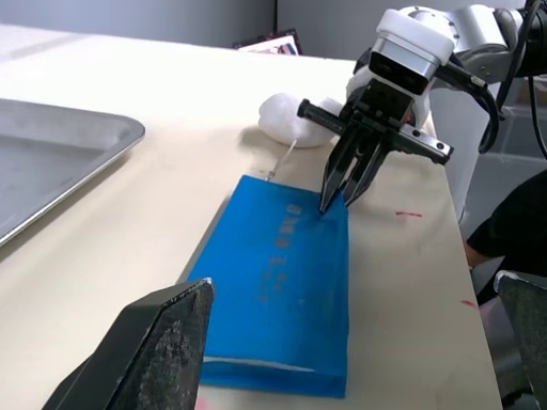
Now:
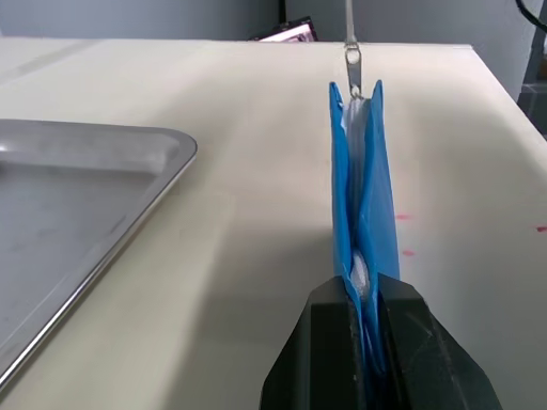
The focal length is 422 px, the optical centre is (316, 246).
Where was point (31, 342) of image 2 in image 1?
out of view
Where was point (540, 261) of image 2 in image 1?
[385, 234]
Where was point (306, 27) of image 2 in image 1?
[289, 38]
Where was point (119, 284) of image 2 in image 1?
[61, 226]
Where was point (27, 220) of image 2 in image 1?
out of view
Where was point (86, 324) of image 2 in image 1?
[30, 249]
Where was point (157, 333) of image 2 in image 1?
[82, 259]
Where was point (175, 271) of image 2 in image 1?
[106, 221]
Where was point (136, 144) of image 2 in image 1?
[97, 126]
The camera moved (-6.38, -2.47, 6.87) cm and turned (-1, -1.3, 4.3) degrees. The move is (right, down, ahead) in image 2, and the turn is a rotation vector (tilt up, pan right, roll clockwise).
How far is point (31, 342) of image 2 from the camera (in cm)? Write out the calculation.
In image 1: out of view, so can't triangulate
Depth: about 16.9 cm
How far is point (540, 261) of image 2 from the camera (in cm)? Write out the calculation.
In image 1: (385, 234)
Lens distortion: small
Corrected for the turn = (385, 234) rotated by (1, 1.3, -4.3) degrees = (394, 221)
Disparity in x = 394 - 540 = -146 px
Pixels from centre = 394 - 316 = 78 px
Depth = (focal length * move right - pixels from centre * move ahead) / disparity = (422 * (-6.38) - 78 * 6.87) / (-146) = (-2692.36 - 535.86) / (-146) = -3228.22 / (-146) = 22.1 cm
